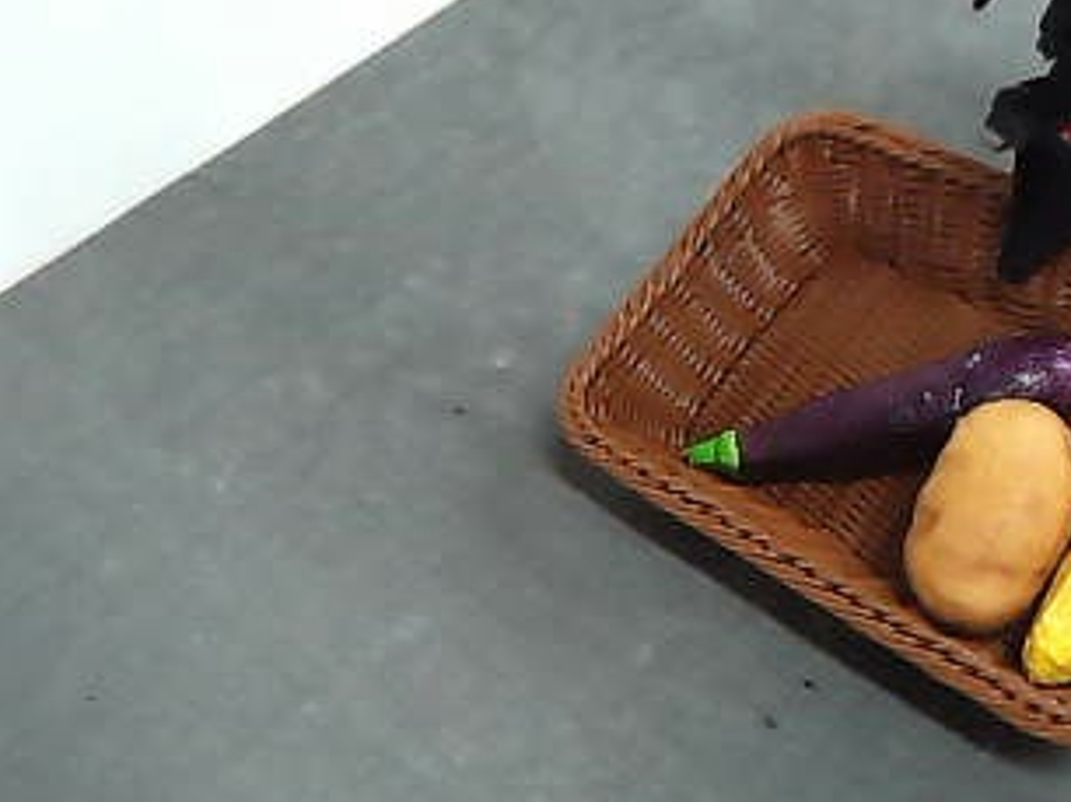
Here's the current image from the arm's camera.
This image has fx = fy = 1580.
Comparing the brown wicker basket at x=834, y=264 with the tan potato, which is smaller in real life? the tan potato
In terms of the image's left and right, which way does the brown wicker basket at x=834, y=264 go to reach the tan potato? right
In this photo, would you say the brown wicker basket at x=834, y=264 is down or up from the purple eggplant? up
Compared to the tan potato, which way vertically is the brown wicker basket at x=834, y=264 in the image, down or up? up
